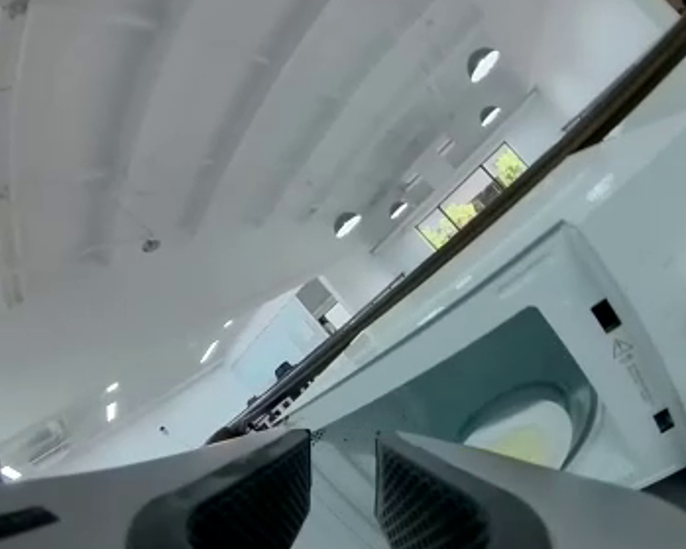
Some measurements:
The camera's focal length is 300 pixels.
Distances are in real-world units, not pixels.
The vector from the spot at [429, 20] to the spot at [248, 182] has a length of 13.0 ft.
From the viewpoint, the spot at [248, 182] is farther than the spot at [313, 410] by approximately 14.4 ft.
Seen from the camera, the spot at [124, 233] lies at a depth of 11.4 ft.
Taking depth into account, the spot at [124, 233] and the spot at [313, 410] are 14.3 ft apart.
